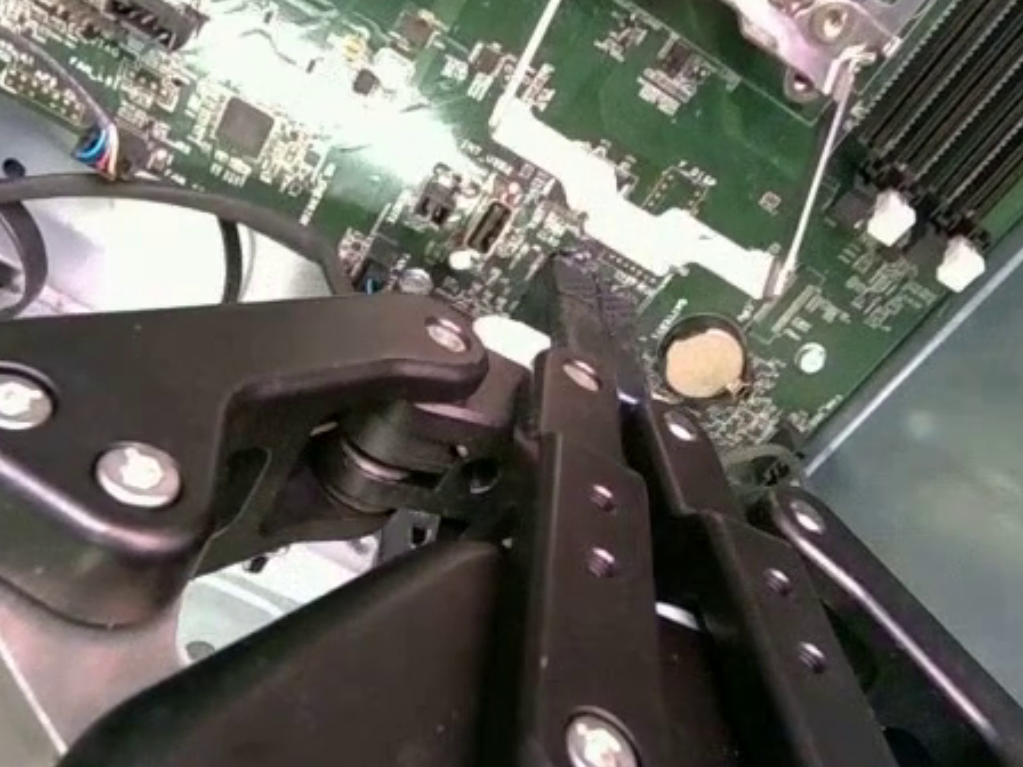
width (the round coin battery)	0.9 inches
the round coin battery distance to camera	8.9 inches
